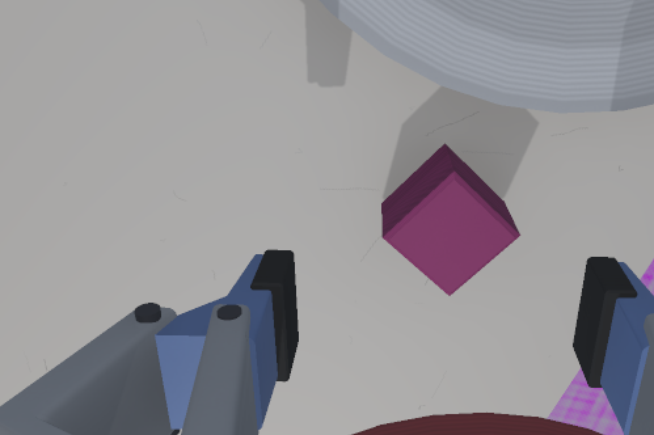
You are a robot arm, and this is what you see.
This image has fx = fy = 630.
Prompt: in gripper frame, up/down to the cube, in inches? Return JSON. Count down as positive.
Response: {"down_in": -0.3}

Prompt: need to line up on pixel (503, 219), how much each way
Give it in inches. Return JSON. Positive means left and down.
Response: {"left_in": -0.7, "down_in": -0.3}

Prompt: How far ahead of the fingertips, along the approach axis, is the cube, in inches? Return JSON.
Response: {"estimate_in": 1.0}

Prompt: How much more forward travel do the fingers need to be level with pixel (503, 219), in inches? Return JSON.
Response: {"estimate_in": 1.1}

